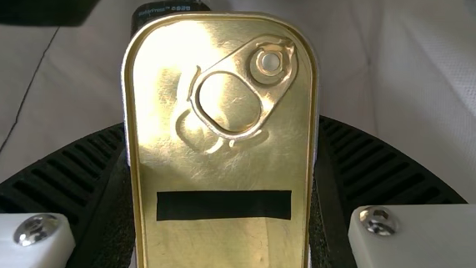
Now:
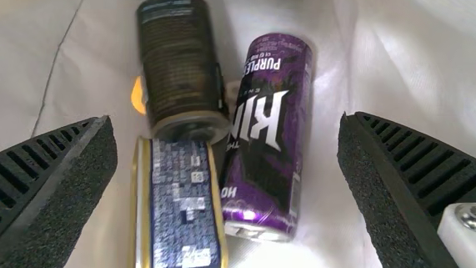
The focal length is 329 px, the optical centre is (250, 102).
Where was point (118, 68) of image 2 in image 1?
[109, 77]
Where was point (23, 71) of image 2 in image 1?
[6, 81]
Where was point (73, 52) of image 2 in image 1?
[61, 59]
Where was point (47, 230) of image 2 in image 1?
on the gripper
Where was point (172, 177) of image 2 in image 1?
hidden
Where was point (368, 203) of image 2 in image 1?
on the gripper
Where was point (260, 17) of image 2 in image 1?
hidden
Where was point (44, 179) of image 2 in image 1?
on the gripper
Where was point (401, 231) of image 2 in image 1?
on the gripper
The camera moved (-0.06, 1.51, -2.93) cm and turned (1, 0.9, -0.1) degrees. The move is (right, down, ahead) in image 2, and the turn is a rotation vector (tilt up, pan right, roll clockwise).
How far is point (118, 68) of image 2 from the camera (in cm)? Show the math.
Match in image 1: (109, 77)
Lens distortion: small
Without the rotation = (109, 77) rotated by (-1, -0.9, 0.1) degrees = (103, 82)
Shift in x = 103 - 118 = -15 px
Pixels from centre = 103 - 250 = -147 px
Depth = (focal length * move right - pixels from centre * move ahead) / shift = (329 * (-0.06) - (-147) * (-2.93)) / (-15) = (-19.74 - 430.71) / (-15) = -450.45 / (-15) = 30.0 cm
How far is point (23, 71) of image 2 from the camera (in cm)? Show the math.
Match in image 1: (6, 81)
Lens distortion: small
Without the rotation = (6, 81) rotated by (-1, -0.9, 0.1) degrees = (-2, 86)
Shift in x = -2 - 23 = -25 px
Pixels from centre = -2 - 250 = -252 px
Depth = (focal length * move right - pixels from centre * move ahead) / shift = (329 * (-0.06) - (-252) * (-2.93)) / (-25) = (-19.74 - 738.36) / (-25) = -758.1 / (-25) = 30.3 cm
